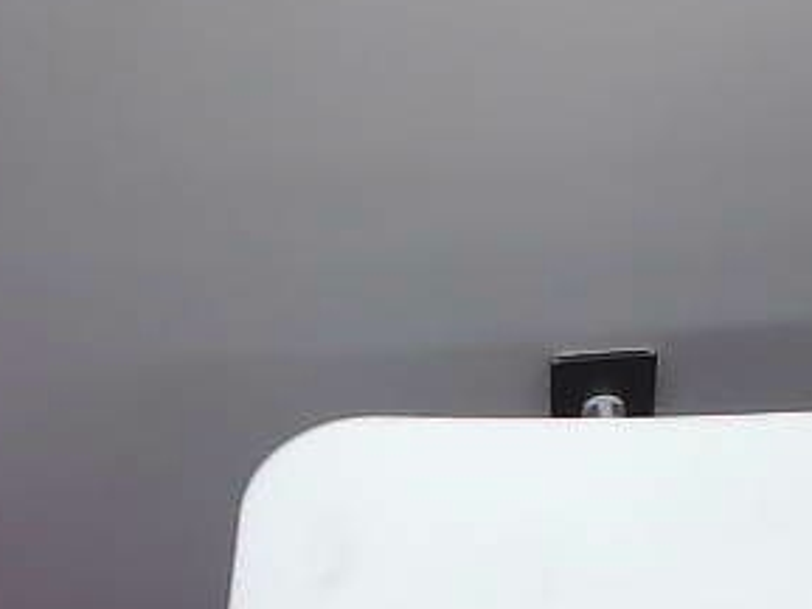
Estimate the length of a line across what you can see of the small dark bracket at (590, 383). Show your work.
Real size ≈ 8.8 cm
Edge pixels: (549, 383), (656, 383)
Size in the image = 656 - 549 = 107 px
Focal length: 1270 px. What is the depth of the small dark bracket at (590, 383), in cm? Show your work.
Depth = focal length * real size / size in the image = 1270 * 8.8 / 107 = 104.4 cm
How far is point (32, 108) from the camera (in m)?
0.847
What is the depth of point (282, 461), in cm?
56.7
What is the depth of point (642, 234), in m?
0.963
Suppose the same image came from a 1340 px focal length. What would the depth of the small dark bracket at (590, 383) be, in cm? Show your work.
Depth = focal length * real size / size in the image = 1340 * 8.8 / 107 = 110.2 cm
